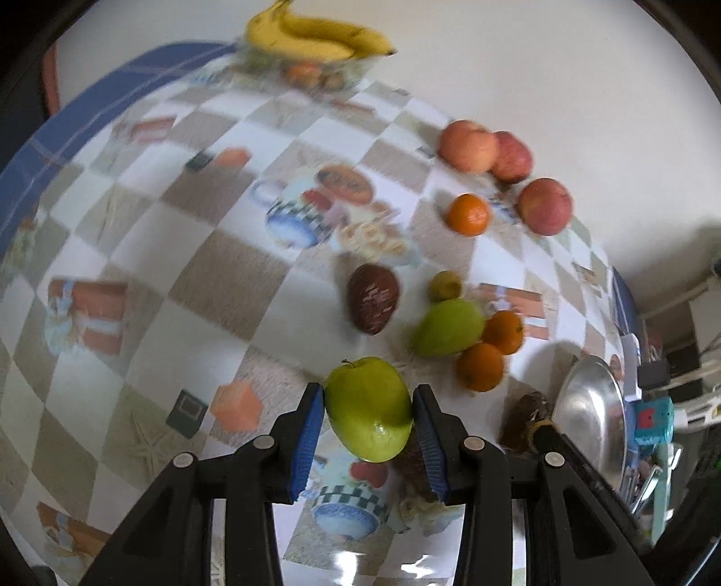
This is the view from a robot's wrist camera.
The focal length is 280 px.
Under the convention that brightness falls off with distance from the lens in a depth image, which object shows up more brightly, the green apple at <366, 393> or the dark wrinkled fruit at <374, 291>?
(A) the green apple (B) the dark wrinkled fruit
(A)
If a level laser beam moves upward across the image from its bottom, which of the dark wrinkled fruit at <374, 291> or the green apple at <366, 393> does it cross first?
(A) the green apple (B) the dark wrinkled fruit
(A)
